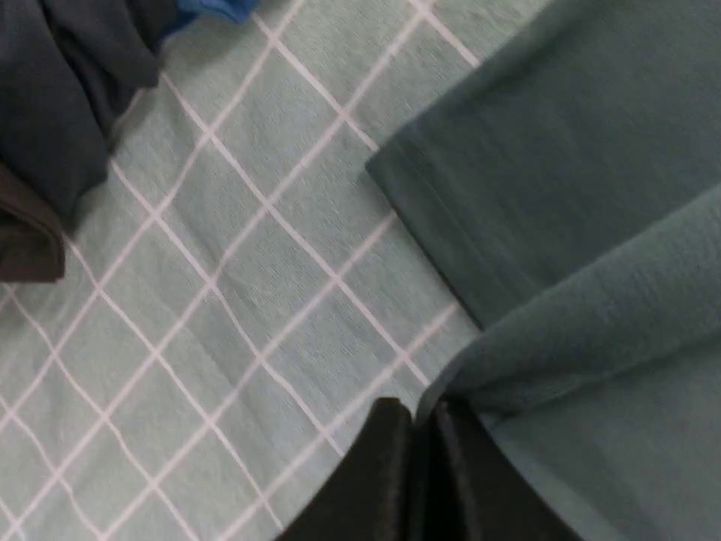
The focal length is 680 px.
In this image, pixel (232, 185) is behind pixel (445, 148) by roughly 4.4 centimeters.
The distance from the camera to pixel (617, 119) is 20.8 centimeters.
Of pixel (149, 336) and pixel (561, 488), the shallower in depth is pixel (561, 488).
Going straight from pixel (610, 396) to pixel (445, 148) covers 10.0 centimeters.
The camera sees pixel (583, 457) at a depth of 22.4 centimeters.
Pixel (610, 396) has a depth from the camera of 21.8 centimeters.
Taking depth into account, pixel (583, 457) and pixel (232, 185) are 16.8 centimeters apart.
